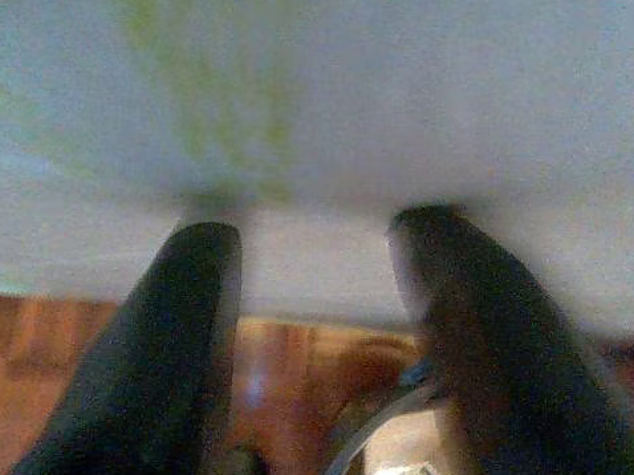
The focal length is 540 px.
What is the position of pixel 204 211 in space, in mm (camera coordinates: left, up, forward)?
(22, 5, 105)

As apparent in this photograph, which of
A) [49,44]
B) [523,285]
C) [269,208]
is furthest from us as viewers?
[269,208]

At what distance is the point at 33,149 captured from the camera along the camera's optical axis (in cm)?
7.4

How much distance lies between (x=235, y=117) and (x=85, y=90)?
0.68 inches

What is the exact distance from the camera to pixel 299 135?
0.226 ft

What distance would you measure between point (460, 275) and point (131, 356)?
0.047 metres

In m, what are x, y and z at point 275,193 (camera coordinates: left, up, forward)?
(0.007, 0.007, 0.088)

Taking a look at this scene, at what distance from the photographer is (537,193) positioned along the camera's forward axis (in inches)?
3.17

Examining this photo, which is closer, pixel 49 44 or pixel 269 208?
pixel 49 44

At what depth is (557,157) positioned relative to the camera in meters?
0.071

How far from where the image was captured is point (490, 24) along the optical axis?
0.168ft

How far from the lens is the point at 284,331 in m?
0.681

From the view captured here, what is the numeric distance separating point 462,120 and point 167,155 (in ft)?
0.129

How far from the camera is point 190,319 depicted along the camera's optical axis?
0.228 ft

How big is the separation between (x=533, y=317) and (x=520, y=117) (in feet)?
0.086

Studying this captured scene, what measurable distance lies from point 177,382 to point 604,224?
0.252ft

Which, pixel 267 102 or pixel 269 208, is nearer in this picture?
pixel 267 102

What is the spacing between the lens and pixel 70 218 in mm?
106

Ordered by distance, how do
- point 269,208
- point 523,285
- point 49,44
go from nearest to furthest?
1. point 49,44
2. point 523,285
3. point 269,208

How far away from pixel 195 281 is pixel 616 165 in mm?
60

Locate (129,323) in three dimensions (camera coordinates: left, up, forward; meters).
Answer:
(0.023, -0.011, 0.068)

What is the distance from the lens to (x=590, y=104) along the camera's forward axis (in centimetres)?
6.1
